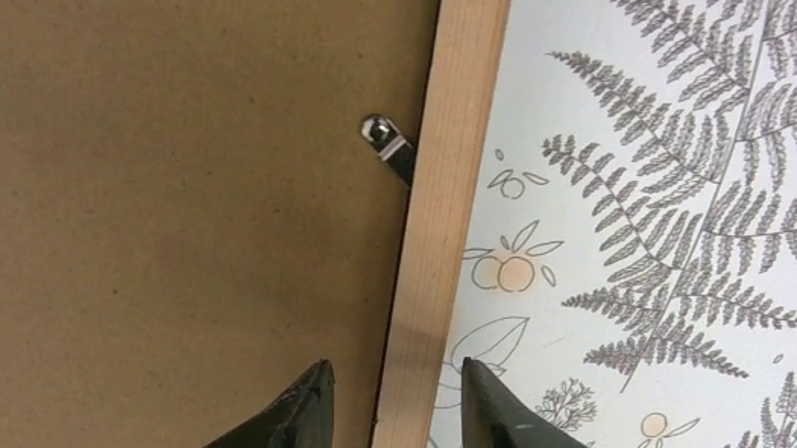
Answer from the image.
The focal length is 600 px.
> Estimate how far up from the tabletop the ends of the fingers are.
24 mm
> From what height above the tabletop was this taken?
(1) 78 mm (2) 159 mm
2
